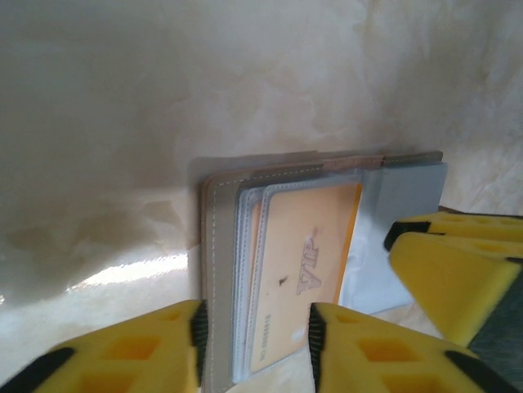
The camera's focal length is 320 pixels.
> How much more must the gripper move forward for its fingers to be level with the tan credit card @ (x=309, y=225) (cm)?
5.2 cm.
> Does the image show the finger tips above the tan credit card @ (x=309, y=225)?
No.
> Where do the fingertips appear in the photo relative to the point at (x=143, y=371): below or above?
Above.
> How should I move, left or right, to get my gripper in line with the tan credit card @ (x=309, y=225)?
Right.
